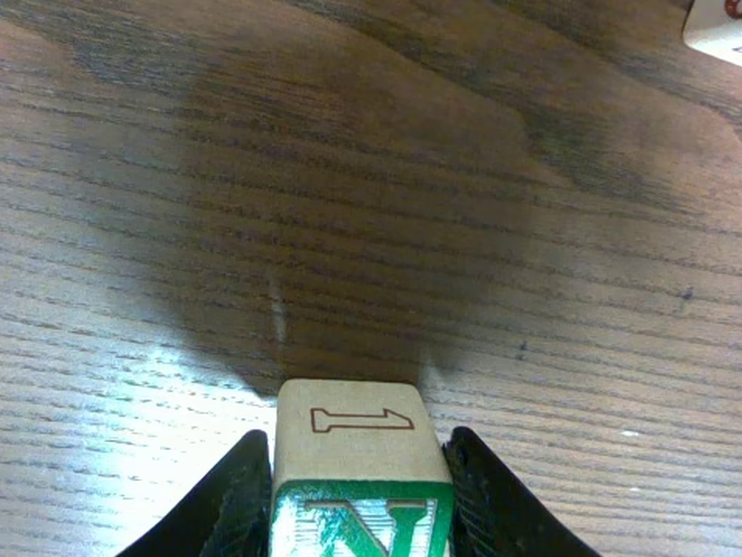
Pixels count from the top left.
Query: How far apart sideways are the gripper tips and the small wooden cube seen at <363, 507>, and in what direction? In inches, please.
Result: right: 0.1
